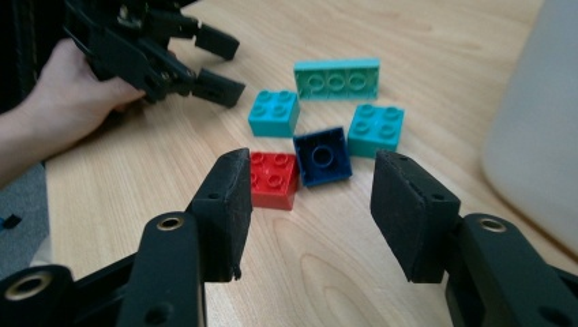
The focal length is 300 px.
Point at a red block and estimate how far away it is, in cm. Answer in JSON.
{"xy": [273, 166], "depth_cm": 18.8}
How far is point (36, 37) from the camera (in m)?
0.252
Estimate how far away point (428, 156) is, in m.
0.193
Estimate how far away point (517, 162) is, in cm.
13.8
